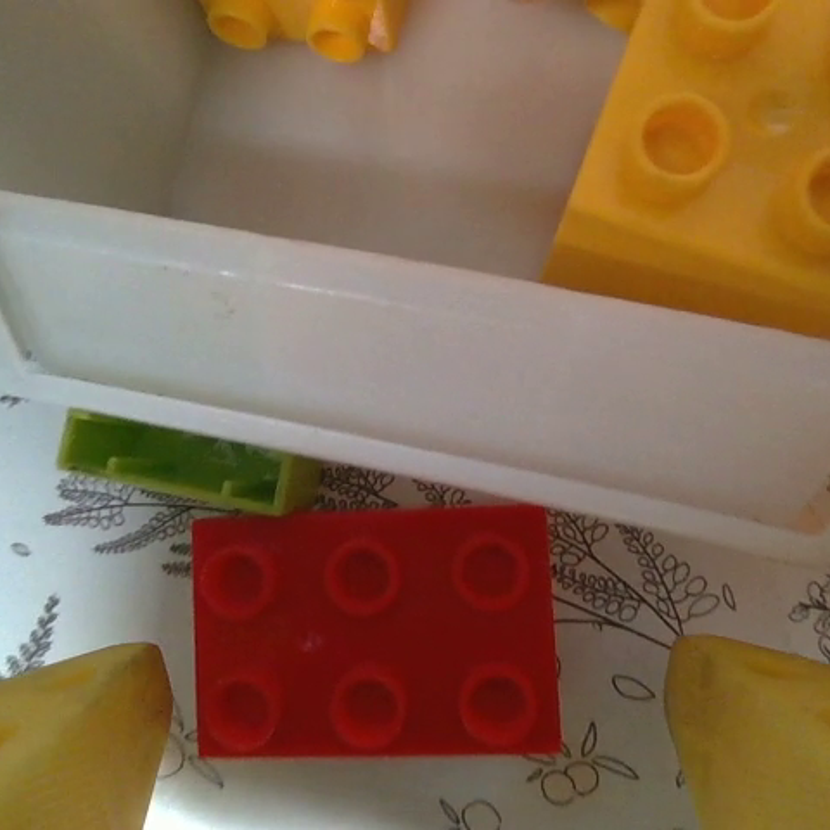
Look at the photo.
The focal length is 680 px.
**In the picture, if the red brick seen at (x=374, y=632) slid a little to the right, would the sideways gap between the red brick seen at (x=374, y=632) and the lime green brick seen at (x=180, y=464) widen?**
yes

**Turning the picture a quarter turn counterclockwise, is the red brick seen at (x=374, y=632) then below or above the lime green brick seen at (x=180, y=464)?**
above

